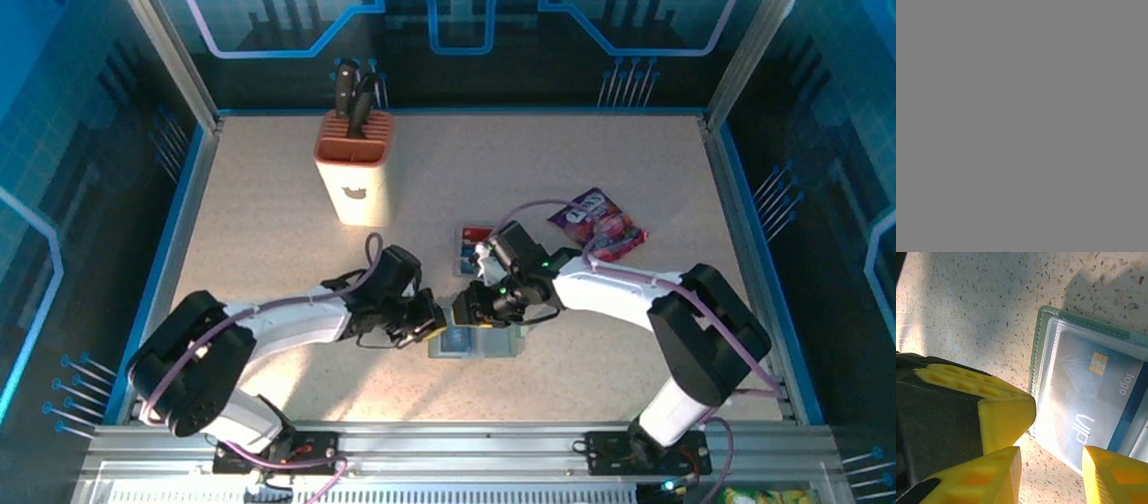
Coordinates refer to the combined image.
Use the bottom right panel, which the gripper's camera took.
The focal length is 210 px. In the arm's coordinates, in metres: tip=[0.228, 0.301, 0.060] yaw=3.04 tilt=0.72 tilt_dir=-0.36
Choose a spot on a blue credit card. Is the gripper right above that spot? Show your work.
Blue credit card: pixel (1100, 390)
Going straight down, the gripper lands at: (1095, 422)
Offset right in the image ≈ 0.002 m
Offset up in the image ≈ 0.021 m
Image right, in the arm's axes = (cos(yaw), sin(yaw)) = (cos(3.04), sin(3.04)) = (-0.995, 0.101)
Image up, in the arm's axes = (-sin(yaw), cos(yaw)) = (-0.101, -0.995)
Move = offset right × image right + offset up × image up = 0.002 × (-0.995, 0.101) + 0.021 × (-0.101, -0.995) = (-0.004, -0.021) m
Target = tip + move = (0.228, 0.301) + (-0.004, -0.021) = (0.224, 0.280) m
Distance to move = √((-0.004)² + (-0.021)²) = 0.021 m
Lined up (within 0.02 m)? 0.021 ≥ 0.02, so no
